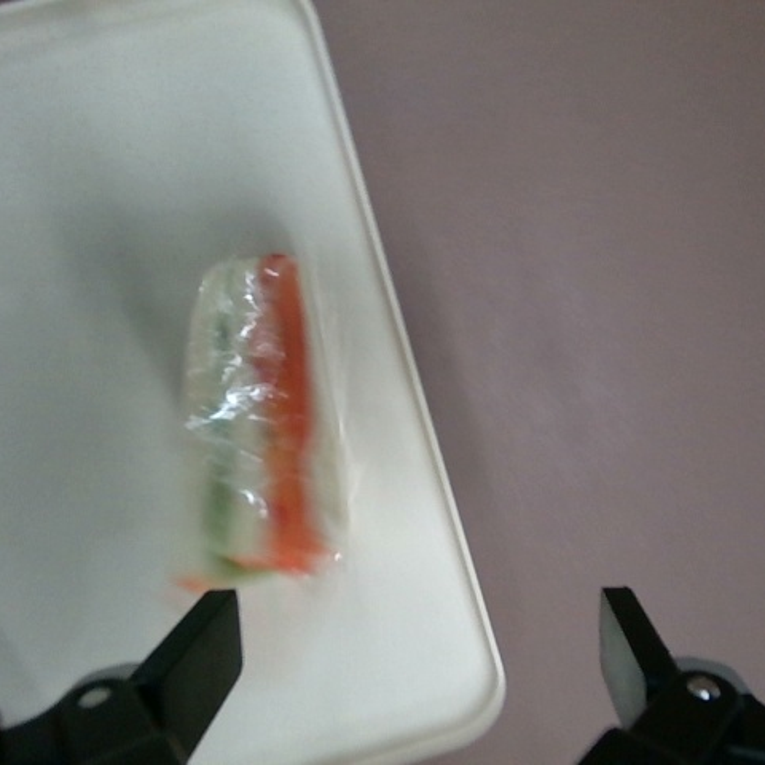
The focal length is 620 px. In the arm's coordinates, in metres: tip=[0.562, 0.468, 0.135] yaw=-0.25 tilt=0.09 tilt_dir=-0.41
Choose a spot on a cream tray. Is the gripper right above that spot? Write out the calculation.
Cream tray: pixel (91, 192)
Where the gripper would land: (419, 454)
Gap right in the image: about -0.135 m
Gap up in the image: about 0.122 m
Image right, in the arm's axes = (cos(yaw), sin(yaw)) = (cos(-0.25), sin(-0.25)) = (0.969, -0.247)
Image up, in the arm's axes = (-sin(yaw), cos(yaw)) = (0.247, 0.969)
Move = gap right * image right + gap up * image up = -0.135 * (0.969, -0.247) + 0.122 * (0.247, 0.969) = (-0.101, 0.152) m
Goal = tip + move = (0.562, 0.468) + (-0.101, 0.152) = (0.461, 0.620) m
Distance to move = sqrt((-0.101)^2 + 0.152^2) = 0.182 m
Lined up (within 0.02 m)? 0.182 >= 0.02, so no
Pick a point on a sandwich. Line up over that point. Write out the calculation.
Sandwich: pixel (257, 424)
Where the gripper would land: (419, 454)
Gap right in the image: about -0.065 m
Gap up in the image: about 0.025 m
Image right, in the arm's axes = (cos(yaw), sin(yaw)) = (cos(-0.25), sin(-0.25)) = (0.969, -0.247)
Image up, in the arm's axes = (-sin(yaw), cos(yaw)) = (0.247, 0.969)
Move = gap right * image right + gap up * image up = -0.065 * (0.969, -0.247) + 0.025 * (0.247, 0.969) = (-0.057, 0.040) m
Goal = tip + move = (0.562, 0.468) + (-0.057, 0.040) = (0.505, 0.508) m
Distance to move = sqrt((-0.057)^2 + 0.040^2) = 0.070 m
Lined up already (within 0.02 m)? 0.070 >= 0.02, so no
